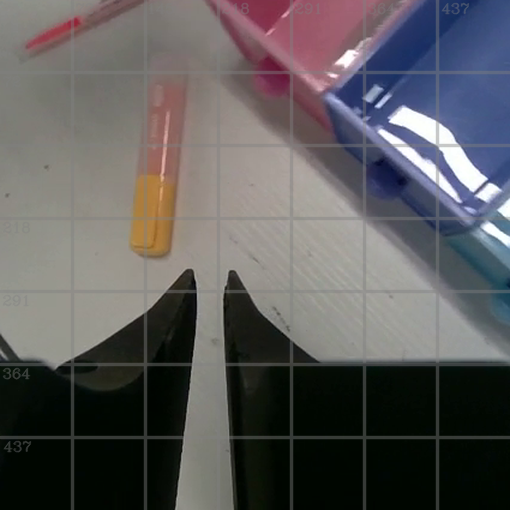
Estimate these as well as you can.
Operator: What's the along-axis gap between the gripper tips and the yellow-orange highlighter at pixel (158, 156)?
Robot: 11.9 centimeters.
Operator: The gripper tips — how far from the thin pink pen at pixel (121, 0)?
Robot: 22.0 centimeters.
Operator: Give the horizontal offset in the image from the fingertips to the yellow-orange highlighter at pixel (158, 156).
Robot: Left 3.5 centimeters.
